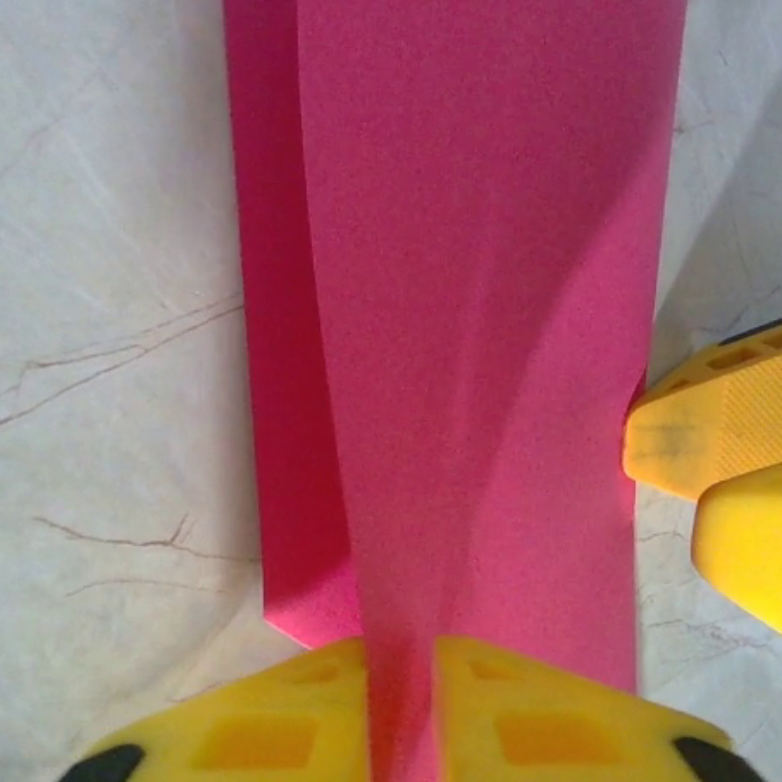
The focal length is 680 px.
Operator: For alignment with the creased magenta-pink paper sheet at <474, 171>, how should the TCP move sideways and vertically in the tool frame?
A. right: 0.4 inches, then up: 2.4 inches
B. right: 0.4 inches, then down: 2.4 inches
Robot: A. right: 0.4 inches, then up: 2.4 inches
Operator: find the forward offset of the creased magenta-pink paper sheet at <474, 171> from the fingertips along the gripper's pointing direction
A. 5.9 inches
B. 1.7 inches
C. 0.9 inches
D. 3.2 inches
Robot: B. 1.7 inches
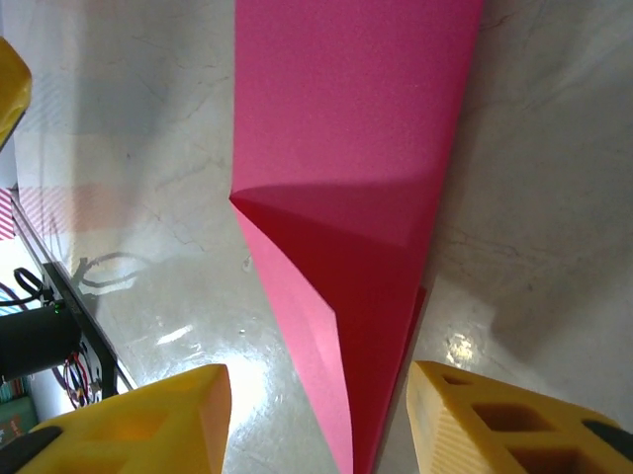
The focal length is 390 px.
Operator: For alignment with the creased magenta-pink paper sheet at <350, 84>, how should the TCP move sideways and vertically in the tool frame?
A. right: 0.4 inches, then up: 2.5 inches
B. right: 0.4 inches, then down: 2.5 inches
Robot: A. right: 0.4 inches, then up: 2.5 inches
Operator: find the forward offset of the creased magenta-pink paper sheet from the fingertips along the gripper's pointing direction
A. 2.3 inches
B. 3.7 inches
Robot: A. 2.3 inches
